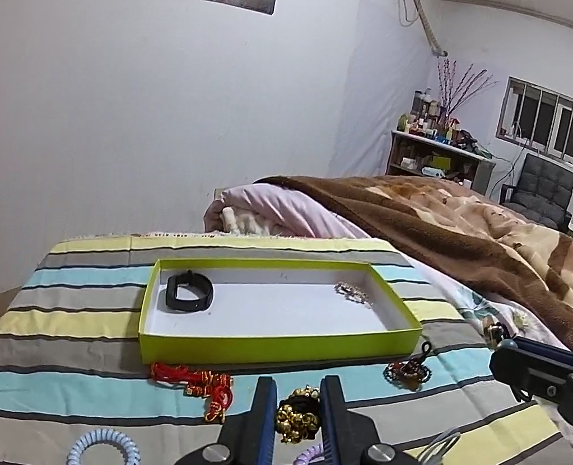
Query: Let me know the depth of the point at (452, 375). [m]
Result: 0.309m
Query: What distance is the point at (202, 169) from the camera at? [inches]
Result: 59.1in
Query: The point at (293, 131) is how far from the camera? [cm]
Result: 179.7cm
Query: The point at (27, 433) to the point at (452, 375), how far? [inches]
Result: 15.9in
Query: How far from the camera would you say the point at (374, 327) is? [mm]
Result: 374mm
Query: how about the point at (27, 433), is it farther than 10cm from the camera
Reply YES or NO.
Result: YES
